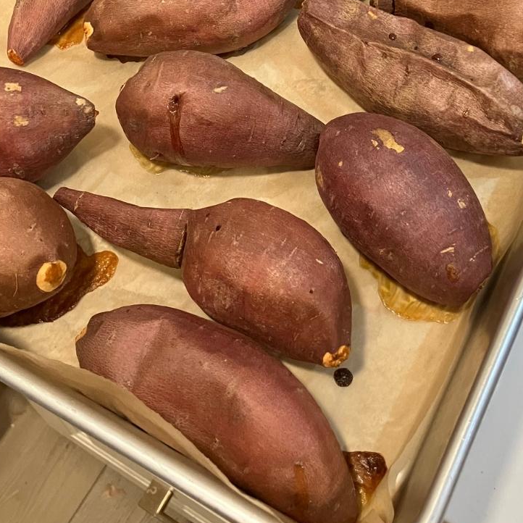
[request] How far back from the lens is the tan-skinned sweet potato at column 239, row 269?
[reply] 26.1 in, roughly.
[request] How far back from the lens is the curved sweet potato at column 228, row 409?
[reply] 24.6 in, roughly.
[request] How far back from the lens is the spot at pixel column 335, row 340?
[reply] 25.6 in, roughly.
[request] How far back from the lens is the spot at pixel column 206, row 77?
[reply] 28.6 in, roughly.
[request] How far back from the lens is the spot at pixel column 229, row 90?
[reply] 28.6 in, roughly.
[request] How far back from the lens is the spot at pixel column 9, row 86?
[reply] 28.8 in, roughly.
